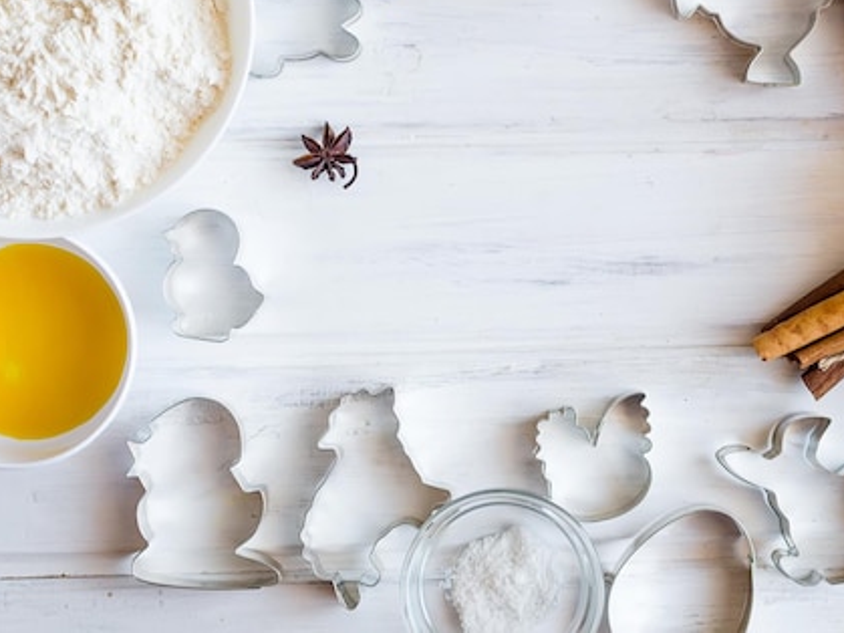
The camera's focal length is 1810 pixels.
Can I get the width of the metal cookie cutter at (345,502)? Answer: 0.049 m
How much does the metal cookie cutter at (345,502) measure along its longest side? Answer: 0.083 m
